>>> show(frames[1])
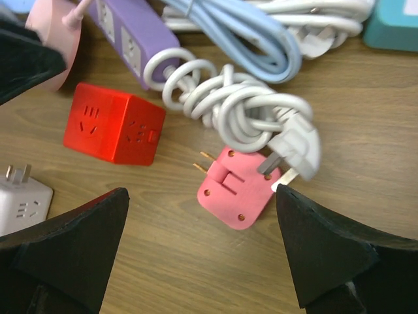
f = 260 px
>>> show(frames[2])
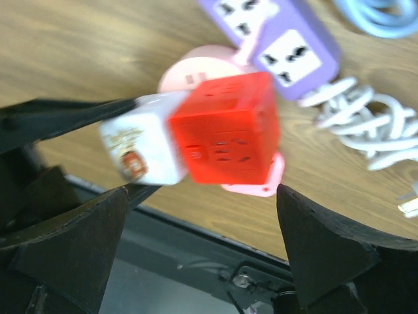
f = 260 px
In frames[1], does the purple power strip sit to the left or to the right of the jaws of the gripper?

Left.

